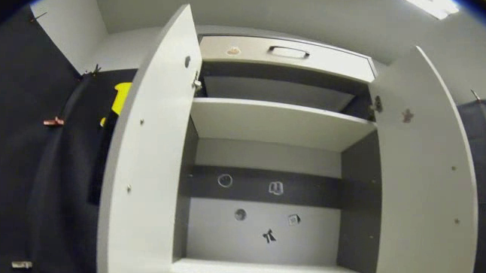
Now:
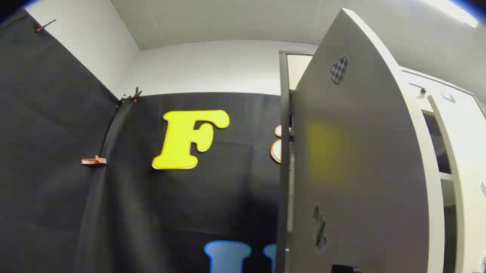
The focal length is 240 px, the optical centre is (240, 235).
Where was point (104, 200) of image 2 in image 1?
[57, 155]
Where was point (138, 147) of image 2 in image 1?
[90, 111]
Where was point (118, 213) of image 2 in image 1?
[68, 164]
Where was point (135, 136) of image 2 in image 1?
[89, 103]
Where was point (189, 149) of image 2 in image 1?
hidden
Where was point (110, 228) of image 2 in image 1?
[60, 177]
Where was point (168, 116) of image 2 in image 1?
[118, 87]
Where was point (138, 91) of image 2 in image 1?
[97, 67]
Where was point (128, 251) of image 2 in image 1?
[72, 196]
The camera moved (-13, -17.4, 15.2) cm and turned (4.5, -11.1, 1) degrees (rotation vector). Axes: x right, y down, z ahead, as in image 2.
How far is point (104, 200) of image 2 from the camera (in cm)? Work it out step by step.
In image 1: (57, 155)
Lens distortion: too large to triangulate
Estimated depth: about 80.4 cm
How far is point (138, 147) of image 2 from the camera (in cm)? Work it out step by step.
In image 1: (90, 111)
Lens distortion: too large to triangulate
Estimated depth: about 85.6 cm
